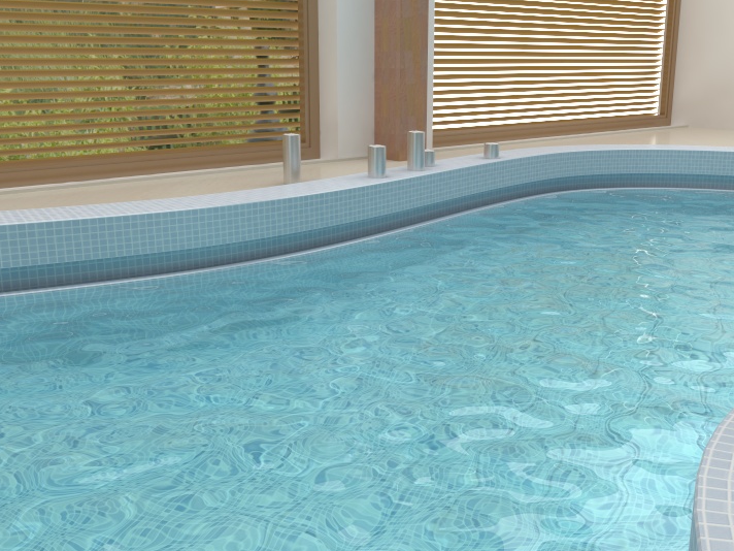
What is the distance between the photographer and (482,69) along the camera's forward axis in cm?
882

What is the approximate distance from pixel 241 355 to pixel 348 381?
19.7 inches

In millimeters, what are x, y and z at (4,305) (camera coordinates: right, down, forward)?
(-1604, 136, 4177)

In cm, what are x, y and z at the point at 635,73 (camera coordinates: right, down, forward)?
(314, -236, 1054)

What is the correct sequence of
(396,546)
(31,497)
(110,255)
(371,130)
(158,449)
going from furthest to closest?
(371,130), (110,255), (158,449), (31,497), (396,546)

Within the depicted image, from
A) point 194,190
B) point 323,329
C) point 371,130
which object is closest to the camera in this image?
point 323,329

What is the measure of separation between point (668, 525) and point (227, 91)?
5.47 metres

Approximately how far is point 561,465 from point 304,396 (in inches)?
36.9

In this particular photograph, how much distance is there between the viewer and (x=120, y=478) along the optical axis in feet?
8.29

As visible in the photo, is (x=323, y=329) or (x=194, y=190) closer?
(x=323, y=329)

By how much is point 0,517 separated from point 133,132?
453 cm

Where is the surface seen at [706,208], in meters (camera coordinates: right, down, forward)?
(2.53, -0.50, 6.68)

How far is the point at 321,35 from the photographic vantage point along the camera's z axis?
7.10m

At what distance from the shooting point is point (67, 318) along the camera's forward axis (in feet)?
13.1

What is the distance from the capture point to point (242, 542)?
219 cm

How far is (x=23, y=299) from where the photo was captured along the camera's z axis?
427cm

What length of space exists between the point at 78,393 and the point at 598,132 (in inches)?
306

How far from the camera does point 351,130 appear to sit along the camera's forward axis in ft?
23.7

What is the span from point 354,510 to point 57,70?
4.64m

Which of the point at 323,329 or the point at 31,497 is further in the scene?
the point at 323,329

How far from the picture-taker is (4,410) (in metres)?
3.00

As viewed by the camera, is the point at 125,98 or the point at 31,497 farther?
the point at 125,98

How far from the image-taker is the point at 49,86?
20.1 feet
